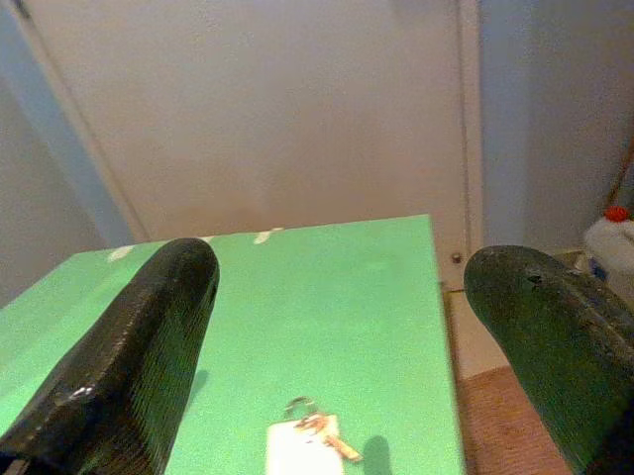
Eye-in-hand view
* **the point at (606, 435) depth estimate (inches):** 2.5
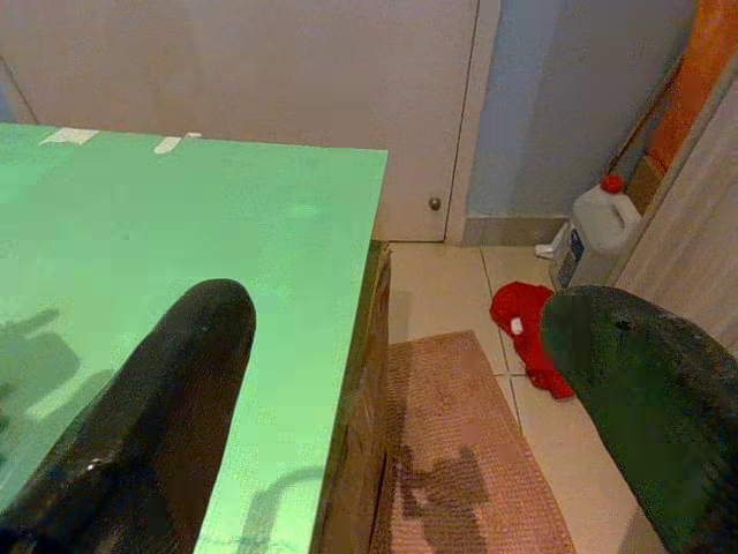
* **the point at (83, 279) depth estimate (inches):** 14.0
